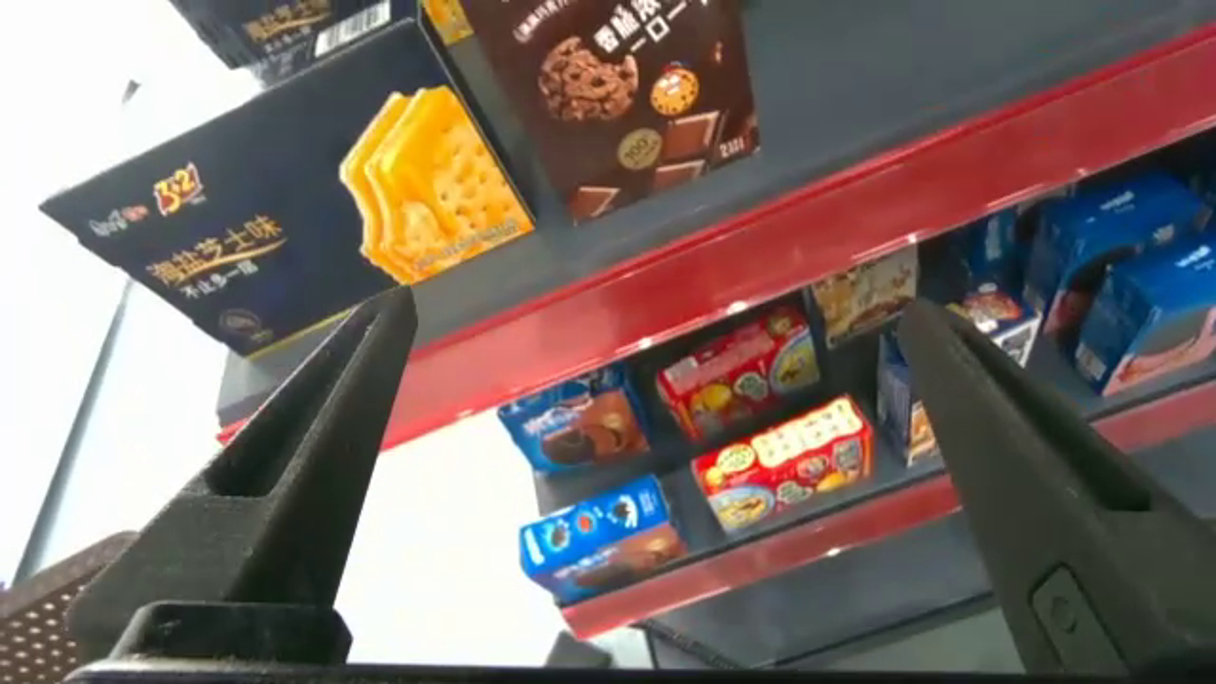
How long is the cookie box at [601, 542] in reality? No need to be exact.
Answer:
5 inches
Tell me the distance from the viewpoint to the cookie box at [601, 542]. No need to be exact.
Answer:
20 inches
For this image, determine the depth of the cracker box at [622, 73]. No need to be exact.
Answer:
9 inches
